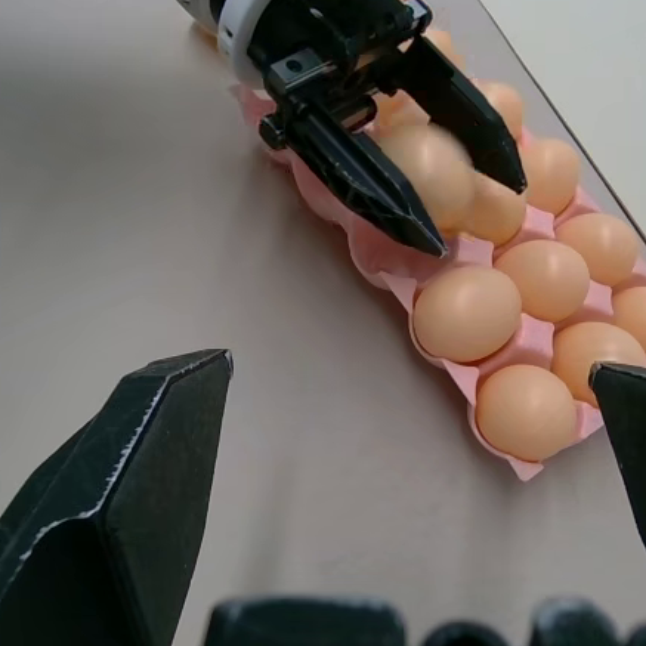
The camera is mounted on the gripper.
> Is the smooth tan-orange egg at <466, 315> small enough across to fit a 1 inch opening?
No.
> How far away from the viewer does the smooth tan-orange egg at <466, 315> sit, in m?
0.230 metres.
